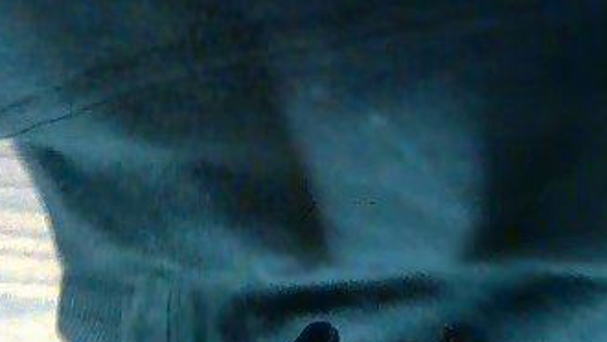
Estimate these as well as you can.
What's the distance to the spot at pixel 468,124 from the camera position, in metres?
0.099
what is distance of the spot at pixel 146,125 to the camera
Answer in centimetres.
10.5
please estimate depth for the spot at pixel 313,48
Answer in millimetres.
92
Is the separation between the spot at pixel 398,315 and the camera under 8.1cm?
no
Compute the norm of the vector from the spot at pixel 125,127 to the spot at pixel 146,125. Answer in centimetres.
0.3
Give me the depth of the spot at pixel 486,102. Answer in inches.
3.8
